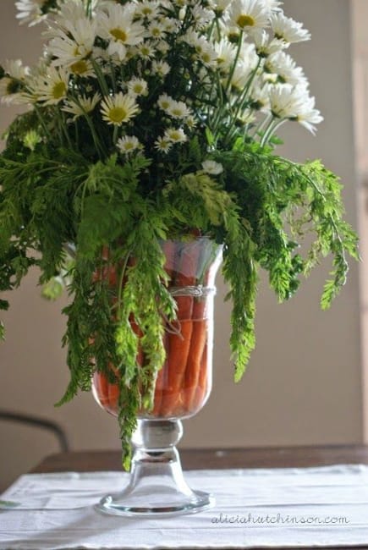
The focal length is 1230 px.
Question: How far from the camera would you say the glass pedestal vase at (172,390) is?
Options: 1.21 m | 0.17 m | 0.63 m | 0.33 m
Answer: 1.21 m

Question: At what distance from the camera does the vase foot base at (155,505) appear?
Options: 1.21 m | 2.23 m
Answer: 1.21 m

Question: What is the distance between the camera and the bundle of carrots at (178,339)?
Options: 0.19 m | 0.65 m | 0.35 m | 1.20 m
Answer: 1.20 m

